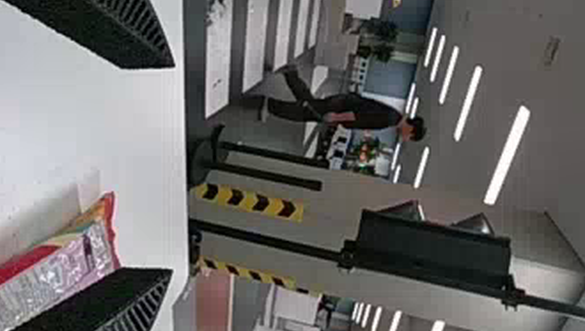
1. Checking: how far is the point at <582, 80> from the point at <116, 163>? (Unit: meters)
around 3.54 m
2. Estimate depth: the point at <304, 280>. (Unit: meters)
around 2.91 m
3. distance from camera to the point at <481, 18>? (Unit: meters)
around 6.51 m
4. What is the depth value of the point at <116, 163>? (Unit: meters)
around 0.58 m
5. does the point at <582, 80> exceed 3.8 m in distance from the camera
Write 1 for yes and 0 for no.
0
